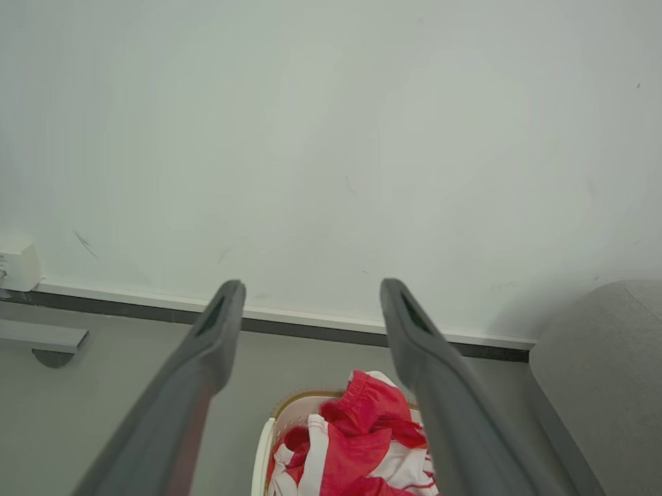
Operator: Of the two, pixel (597, 329) and the seat located at (641, 372), which one is farther back?
Robot: pixel (597, 329)
Operator: Could you estimate how far pixel (49, 339) is from the camera? Use metres.
Robot: 0.523
Operator: what depth is pixel (312, 447) at
Use metres.
Robot: 0.394
Operator: Looking at this photo, what's the depth of pixel (198, 91)? Use metres.
Robot: 0.501
Operator: Check whether pixel (651, 198) lies at a greater depth than pixel (480, 44).
Robot: Yes
Operator: Estimate the camera's range to pixel (471, 222). Use metres.
Robot: 0.645
